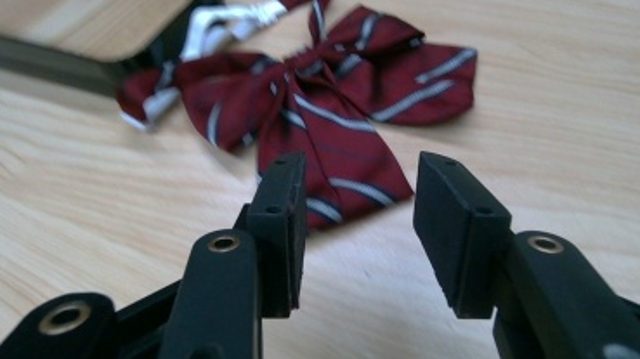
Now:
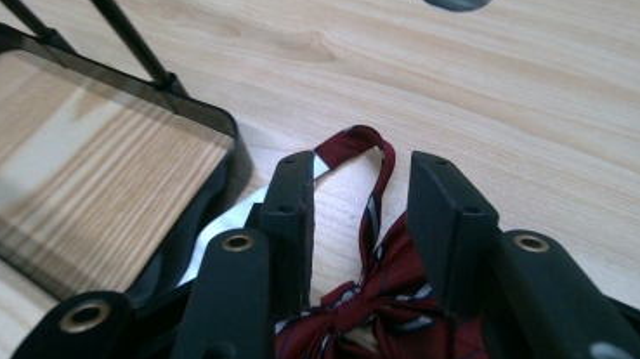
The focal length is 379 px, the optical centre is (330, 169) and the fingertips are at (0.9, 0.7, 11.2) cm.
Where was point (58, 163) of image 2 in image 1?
[73, 23]
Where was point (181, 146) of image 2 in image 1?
[173, 4]
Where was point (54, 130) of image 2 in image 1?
[67, 7]
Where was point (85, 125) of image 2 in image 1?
[94, 1]
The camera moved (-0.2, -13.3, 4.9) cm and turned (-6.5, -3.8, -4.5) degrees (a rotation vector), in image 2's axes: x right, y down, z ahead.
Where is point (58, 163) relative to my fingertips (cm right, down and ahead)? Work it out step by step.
Same point in image 1: (73, 23)
Lens distortion: small
With the camera's turn undone = (73, 23) rotated by (6.5, 3.8, 4.5) degrees = (109, -41)
Shift in y = -41 - 163 = -204 px
Pixels from centre = -41 - 169 = -210 px
Depth = (focal length * move down - pixels from centre * move ahead) / shift = (379 * (-13.3) - (-210) * 4.9) / (-204) = (-5040.7 - (-1029)) / (-204) = -4011.7 / (-204) = 19.7 cm
Right of the camera ~ -14.3 cm
Down from the camera ~ -0.3 cm
From the fingertips = (right, down, depth) - fingertips = (-14.3, -0.3, 19.7) - (0.9, 0.7, 11.2) = (-15.2, -1.0, 8.5) cm
Between the fingers? no
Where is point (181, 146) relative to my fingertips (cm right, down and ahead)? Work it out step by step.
Same point in image 1: (173, 4)
Lens distortion: small
With the camera's turn undone = (173, 4) rotated by (6.5, 3.8, 4.5) degrees = (209, -57)
Shift in y = -57 - 146 = -203 px
Pixels from centre = -57 - 169 = -226 px
Depth = (focal length * move down - pixels from centre * move ahead) / shift = (379 * (-13.3) - (-226) * 4.9) / (-203) = (-5040.7 - (-1107.4)) / (-203) = -3933.3 / (-203) = 19.4 cm
Right of the camera = (x - centre x) * depth / focal length = (181 - 330) * 19.4 / 379 = -7.6 cm
Down from the camera = (y - centre y) * depth / focal length = (146 - 169) * 19.4 / 379 = -1.2 cm
From the fingertips = (right, down, depth) - fingertips = (-7.6, -1.2, 19.4) - (0.9, 0.7, 11.2) = (-8.5, -1.9, 8.2) cm
Between the fingers? no
